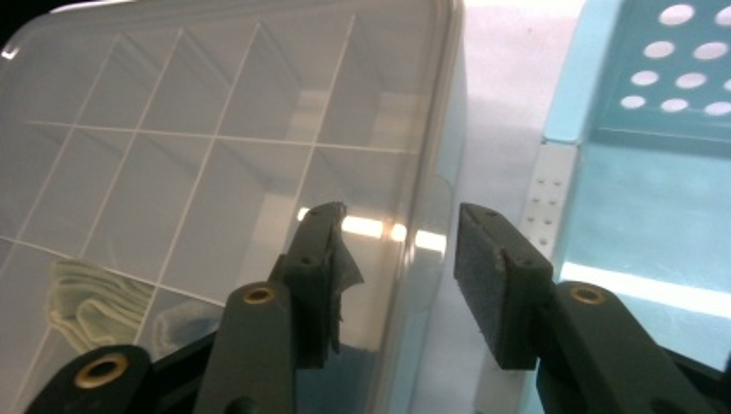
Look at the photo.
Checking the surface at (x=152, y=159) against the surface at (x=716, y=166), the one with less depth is the surface at (x=716, y=166).
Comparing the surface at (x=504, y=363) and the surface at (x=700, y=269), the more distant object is the surface at (x=700, y=269).
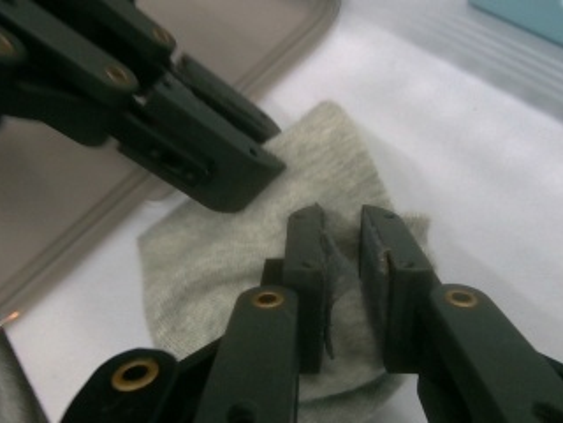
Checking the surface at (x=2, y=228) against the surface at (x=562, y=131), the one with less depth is the surface at (x=562, y=131).
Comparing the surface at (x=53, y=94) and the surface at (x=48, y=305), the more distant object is the surface at (x=48, y=305).
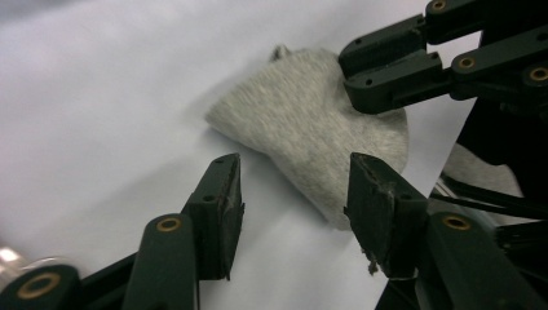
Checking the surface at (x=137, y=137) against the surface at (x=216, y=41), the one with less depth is the surface at (x=137, y=137).
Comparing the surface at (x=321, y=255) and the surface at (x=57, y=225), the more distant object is the surface at (x=321, y=255).
